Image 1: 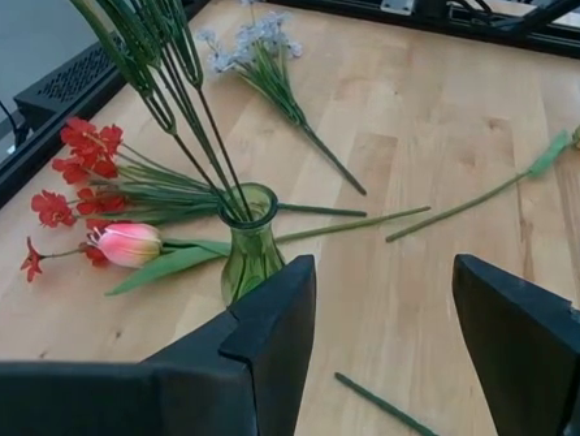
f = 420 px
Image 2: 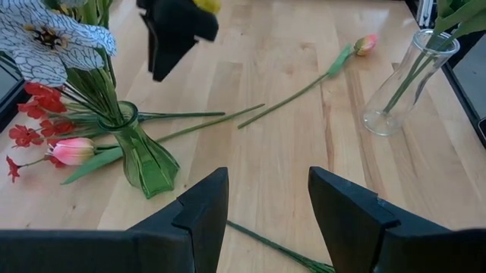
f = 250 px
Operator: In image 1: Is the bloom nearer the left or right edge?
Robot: left
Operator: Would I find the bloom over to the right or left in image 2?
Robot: left
